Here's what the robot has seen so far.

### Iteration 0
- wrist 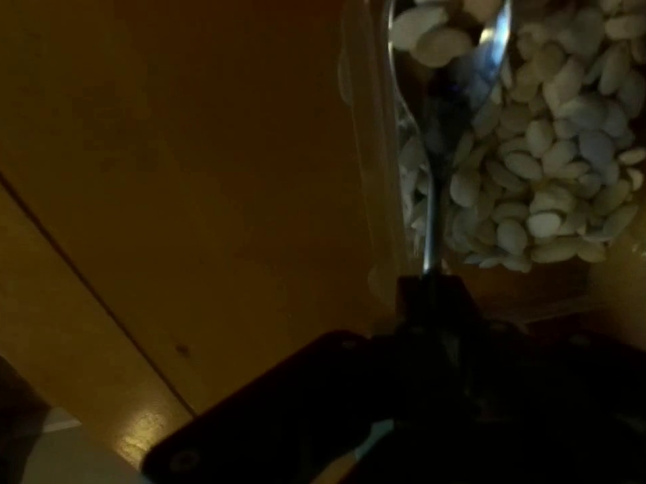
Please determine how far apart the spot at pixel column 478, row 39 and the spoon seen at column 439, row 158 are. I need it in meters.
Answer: Roughly 0.034 metres
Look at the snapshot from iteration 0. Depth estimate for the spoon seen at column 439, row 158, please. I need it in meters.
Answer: Roughly 0.146 metres
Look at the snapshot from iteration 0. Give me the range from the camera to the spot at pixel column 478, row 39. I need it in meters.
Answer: Roughly 0.136 metres

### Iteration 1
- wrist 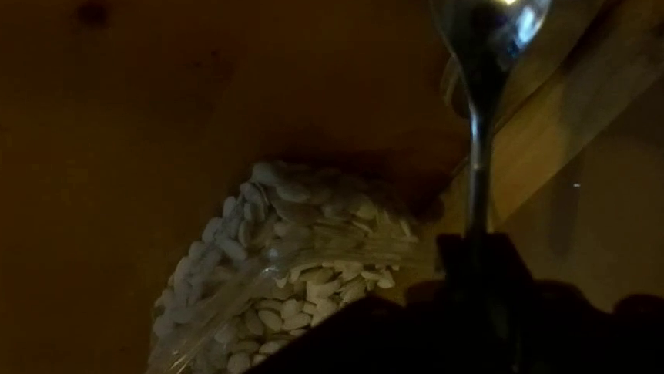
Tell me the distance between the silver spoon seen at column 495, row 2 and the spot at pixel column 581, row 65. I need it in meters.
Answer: Roughly 0.140 metres
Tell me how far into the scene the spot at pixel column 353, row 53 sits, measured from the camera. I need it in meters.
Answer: Roughly 0.236 metres
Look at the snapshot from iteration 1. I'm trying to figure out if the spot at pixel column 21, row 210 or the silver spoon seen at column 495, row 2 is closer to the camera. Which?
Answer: The silver spoon seen at column 495, row 2
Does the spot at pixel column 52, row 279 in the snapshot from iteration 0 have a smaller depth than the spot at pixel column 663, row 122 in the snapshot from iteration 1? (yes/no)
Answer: No
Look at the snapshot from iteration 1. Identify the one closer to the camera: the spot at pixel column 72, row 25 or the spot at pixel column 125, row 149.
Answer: The spot at pixel column 72, row 25
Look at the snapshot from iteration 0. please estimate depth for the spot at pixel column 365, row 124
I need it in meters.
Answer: Roughly 0.241 metres
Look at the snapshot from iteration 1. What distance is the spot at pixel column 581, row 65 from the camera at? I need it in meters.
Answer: Roughly 0.254 metres
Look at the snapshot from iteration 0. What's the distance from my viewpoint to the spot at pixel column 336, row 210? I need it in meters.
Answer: Roughly 0.277 metres
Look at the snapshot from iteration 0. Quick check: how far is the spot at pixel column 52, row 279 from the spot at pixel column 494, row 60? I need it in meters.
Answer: Roughly 0.261 metres
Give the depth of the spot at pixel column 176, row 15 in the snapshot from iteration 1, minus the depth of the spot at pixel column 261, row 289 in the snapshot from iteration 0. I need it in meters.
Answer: -0.115 metres
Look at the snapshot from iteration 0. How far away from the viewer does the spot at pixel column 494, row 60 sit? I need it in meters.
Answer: Roughly 0.136 metres
